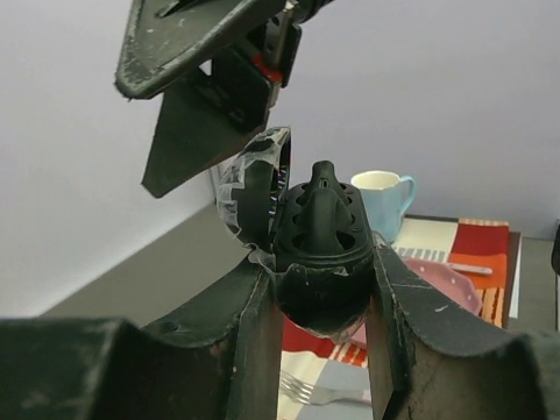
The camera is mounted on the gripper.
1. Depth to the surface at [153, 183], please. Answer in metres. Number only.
0.256
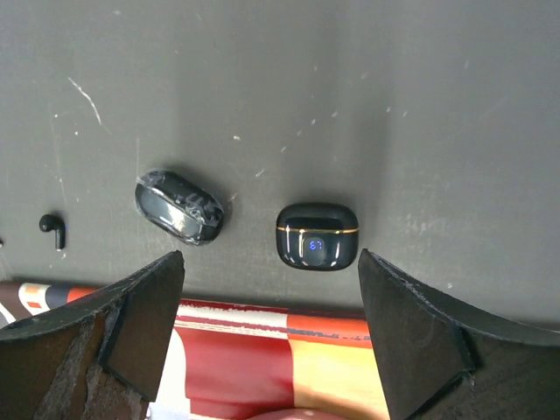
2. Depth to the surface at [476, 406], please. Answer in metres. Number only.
0.067
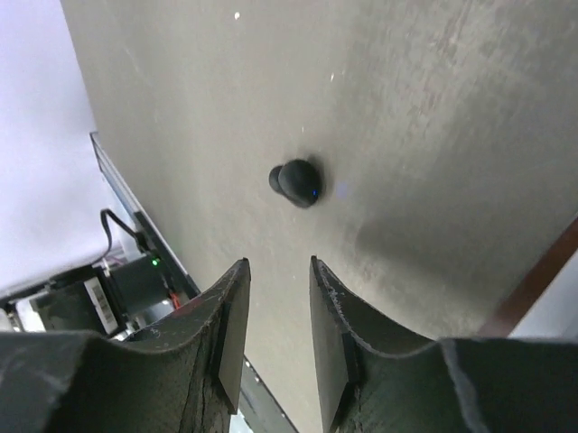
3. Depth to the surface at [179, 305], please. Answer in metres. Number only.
0.452
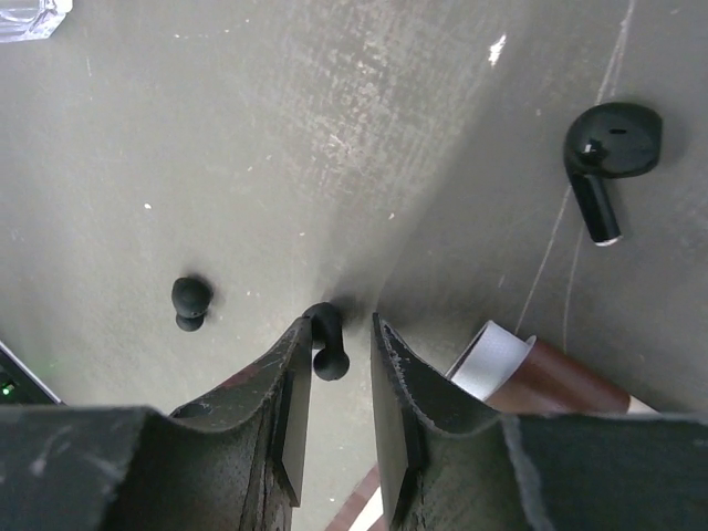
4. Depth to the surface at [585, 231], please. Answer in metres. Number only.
0.105
